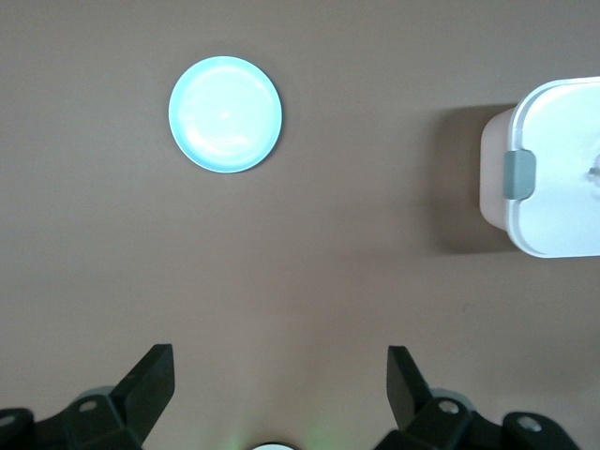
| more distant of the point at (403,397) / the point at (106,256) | The point at (106,256). |
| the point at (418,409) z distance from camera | 11.3cm. |
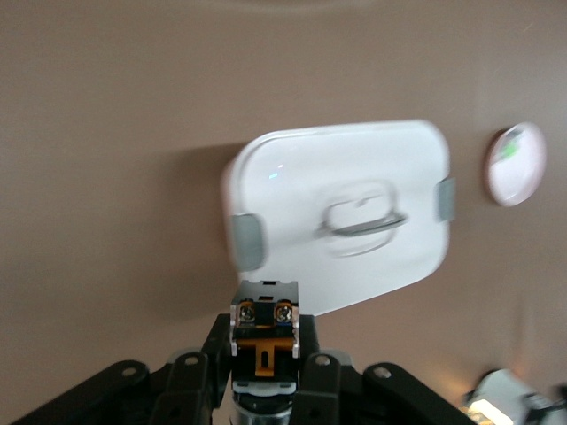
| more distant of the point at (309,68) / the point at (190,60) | The point at (309,68). |
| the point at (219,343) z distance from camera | 13.3cm. |
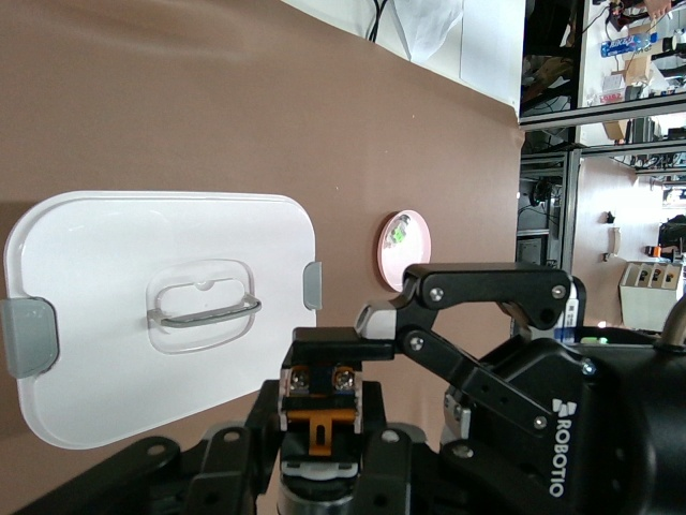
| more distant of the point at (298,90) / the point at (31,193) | The point at (298,90). |
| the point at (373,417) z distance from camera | 13.2cm. |
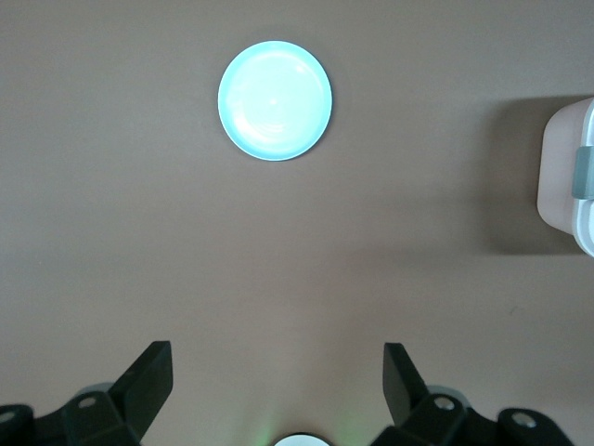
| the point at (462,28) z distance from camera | 55.5cm. |
